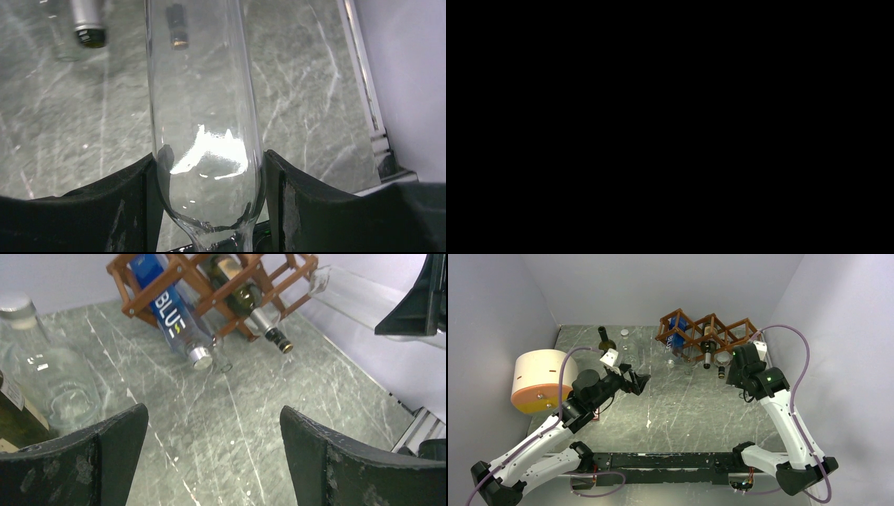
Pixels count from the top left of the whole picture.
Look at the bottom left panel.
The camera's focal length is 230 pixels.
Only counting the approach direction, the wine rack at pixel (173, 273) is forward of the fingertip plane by 27.2 cm.
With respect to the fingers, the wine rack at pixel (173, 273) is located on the left.
